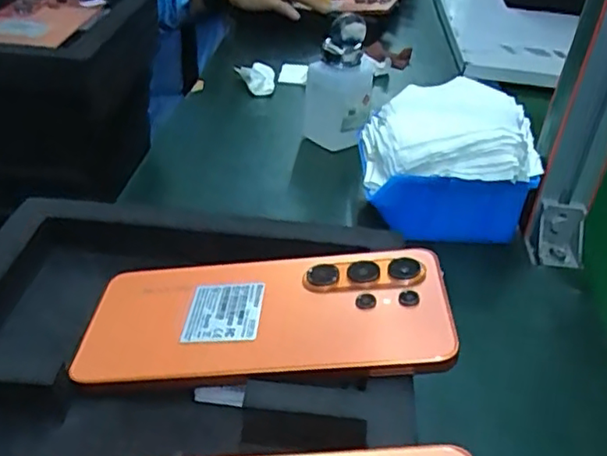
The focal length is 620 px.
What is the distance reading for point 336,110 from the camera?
2.047 feet

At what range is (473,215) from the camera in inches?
19.38

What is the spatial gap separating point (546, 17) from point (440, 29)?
0.229 metres

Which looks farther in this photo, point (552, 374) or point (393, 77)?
point (393, 77)

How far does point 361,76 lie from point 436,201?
183 mm

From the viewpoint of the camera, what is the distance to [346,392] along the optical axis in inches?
10.09

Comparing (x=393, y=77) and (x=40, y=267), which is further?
(x=393, y=77)

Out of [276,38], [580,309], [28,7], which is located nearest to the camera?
[580,309]

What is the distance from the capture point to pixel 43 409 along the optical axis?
259mm

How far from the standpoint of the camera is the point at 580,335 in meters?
0.425

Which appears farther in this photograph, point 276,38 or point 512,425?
point 276,38

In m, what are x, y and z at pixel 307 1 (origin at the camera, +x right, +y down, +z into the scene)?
(0.006, -0.367, 1.007)

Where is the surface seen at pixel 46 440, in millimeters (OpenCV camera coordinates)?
(-107, 88, 258)

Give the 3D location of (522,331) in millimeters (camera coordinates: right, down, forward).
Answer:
(154, 73, 438)

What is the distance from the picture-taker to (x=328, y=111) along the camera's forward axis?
62.8 cm

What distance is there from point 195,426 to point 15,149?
333 millimetres

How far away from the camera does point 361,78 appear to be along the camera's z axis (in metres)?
0.603

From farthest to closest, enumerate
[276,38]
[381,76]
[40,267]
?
[276,38]
[381,76]
[40,267]

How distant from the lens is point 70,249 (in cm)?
35.4

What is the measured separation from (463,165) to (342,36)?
20.5 centimetres

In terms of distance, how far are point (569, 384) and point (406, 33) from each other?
2.462ft

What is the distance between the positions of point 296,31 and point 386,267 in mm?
761

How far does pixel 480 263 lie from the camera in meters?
0.502
